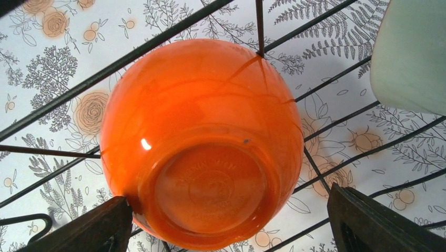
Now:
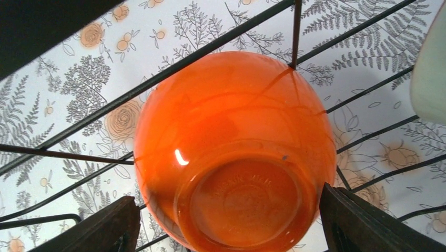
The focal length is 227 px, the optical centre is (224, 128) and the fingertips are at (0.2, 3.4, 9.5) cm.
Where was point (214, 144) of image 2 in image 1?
[179, 128]
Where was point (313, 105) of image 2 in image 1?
[281, 93]
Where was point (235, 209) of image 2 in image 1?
[201, 196]
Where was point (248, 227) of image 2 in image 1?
[215, 213]
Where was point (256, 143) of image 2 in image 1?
[221, 127]
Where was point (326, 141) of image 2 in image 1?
[293, 128]
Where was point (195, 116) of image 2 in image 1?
[162, 102]
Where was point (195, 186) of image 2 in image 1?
[158, 173]
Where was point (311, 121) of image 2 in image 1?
[278, 108]
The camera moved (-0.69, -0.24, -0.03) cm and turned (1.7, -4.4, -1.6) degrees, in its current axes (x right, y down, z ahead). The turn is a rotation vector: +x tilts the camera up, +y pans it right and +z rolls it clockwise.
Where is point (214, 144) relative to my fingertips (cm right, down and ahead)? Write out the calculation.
Same point in image 1: (179, 128)
Lens distortion: small
Without the rotation = (179, 128) rotated by (-1.7, 4.4, 1.6) degrees = (197, 134)
Shift in x = 197 - 214 = -17 px
Pixels from centre = 197 - 224 = -27 px
Depth = (focal length * move right - pixels from centre * move ahead) / shift = (227 * (-0.69) - (-27) * (-0.03)) / (-17) = (-156.63 - 0.81) / (-17) = -157.44 / (-17) = 9.3 cm
Right of the camera = (x - centre x) * depth / focal length = (214 - 224) * 9.3 / 227 = -0.4 cm
Down from the camera = (y - centre y) * depth / focal length = (144 - 128) * 9.3 / 227 = 0.7 cm
From the fingertips = (right, down, depth) - fingertips = (-0.4, 0.7, 9.3) - (0.2, 3.4, 9.5) = (-0.6, -2.7, -0.2) cm
Between the fingers? no
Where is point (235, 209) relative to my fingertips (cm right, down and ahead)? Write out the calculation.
Same point in image 1: (201, 196)
Lens distortion: small
Without the rotation = (201, 196) rotated by (-1.7, 4.4, 1.6) degrees = (216, 203)
Shift in x = 216 - 235 = -19 px
Pixels from centre = 216 - 224 = -8 px
Depth = (focal length * move right - pixels from centre * move ahead) / shift = (227 * (-0.69) - (-8) * (-0.03)) / (-19) = (-156.63 - 0.24) / (-19) = -156.87 / (-19) = 8.3 cm
Right of the camera = (x - centre x) * depth / focal length = (235 - 224) * 8.3 / 227 = 0.4 cm
Down from the camera = (y - centre y) * depth / focal length = (209 - 128) * 8.3 / 227 = 3.0 cm
From the fingertips = (right, down, depth) - fingertips = (0.4, 3.0, 8.3) - (0.2, 3.4, 9.5) = (0.2, -0.4, -1.2) cm
Between the fingers? yes
